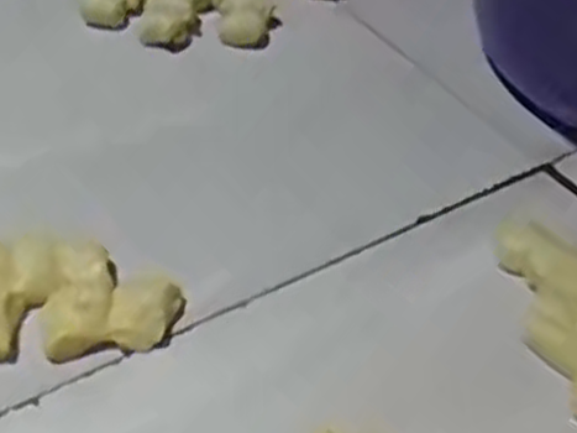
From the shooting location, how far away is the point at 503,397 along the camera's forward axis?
0.62 m

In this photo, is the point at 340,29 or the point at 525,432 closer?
the point at 525,432

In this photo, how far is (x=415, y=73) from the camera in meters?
0.78

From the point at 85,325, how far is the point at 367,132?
1.018 feet

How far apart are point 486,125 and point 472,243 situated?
0.15m

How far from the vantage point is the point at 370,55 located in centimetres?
78.8

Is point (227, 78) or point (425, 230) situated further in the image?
point (227, 78)

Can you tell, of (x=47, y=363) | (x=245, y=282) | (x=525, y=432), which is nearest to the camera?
(x=47, y=363)

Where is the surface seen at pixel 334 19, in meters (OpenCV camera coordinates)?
(0.038, -0.166, 0.810)

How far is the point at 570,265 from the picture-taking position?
61.4cm

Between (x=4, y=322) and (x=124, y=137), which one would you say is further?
(x=124, y=137)

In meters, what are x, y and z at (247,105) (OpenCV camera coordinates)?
(-0.033, -0.091, 0.784)

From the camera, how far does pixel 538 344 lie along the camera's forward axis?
57.4cm

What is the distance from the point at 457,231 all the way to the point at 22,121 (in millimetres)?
346

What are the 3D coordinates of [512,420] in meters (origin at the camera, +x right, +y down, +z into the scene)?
(0.145, 0.132, 0.616)

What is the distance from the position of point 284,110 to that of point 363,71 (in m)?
0.07

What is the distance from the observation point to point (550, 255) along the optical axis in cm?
62.0

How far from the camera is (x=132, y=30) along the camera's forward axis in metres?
0.80

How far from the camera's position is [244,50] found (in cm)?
79.7

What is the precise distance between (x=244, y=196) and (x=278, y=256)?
6.2 cm

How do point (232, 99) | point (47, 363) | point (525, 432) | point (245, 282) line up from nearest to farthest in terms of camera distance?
point (47, 363) < point (525, 432) < point (245, 282) < point (232, 99)

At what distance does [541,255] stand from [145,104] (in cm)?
33.8

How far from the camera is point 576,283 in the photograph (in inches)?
23.69
